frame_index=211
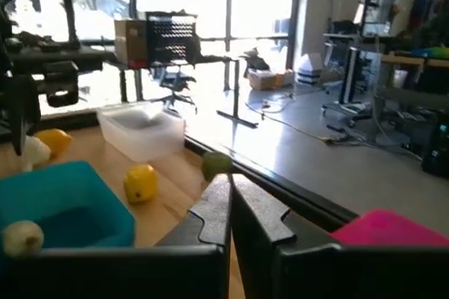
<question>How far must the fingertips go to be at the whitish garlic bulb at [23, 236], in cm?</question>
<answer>29.1 cm</answer>
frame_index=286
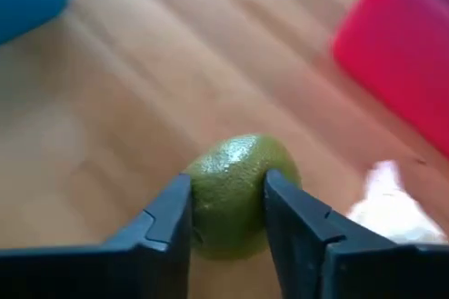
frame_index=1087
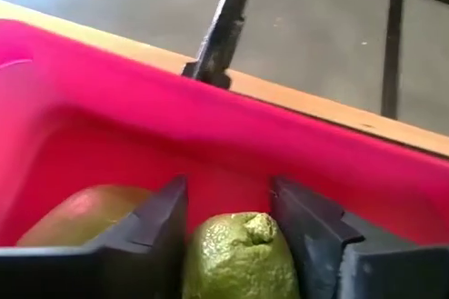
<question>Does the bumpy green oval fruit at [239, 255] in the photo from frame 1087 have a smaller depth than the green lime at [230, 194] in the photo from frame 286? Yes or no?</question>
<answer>yes</answer>
